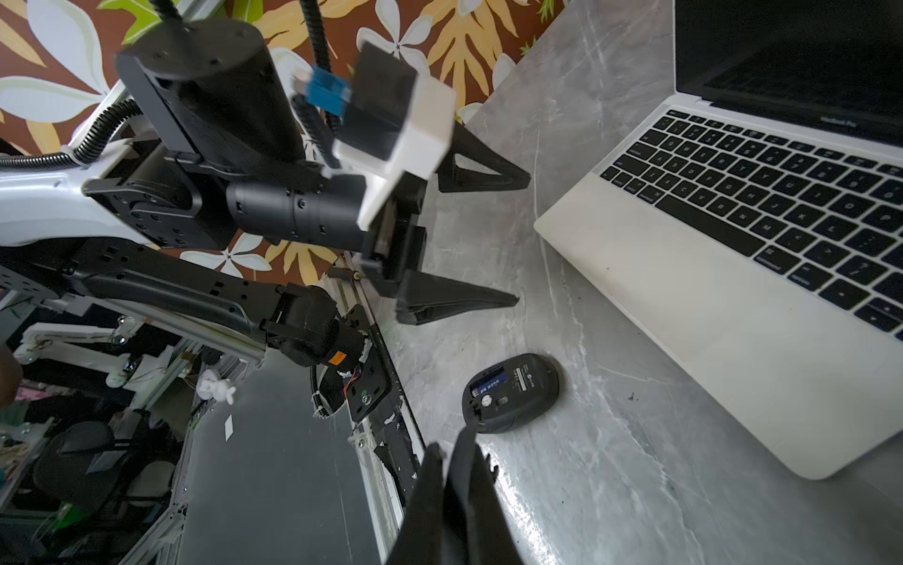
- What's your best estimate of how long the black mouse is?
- 10.0 cm
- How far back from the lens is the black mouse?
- 29.6 cm
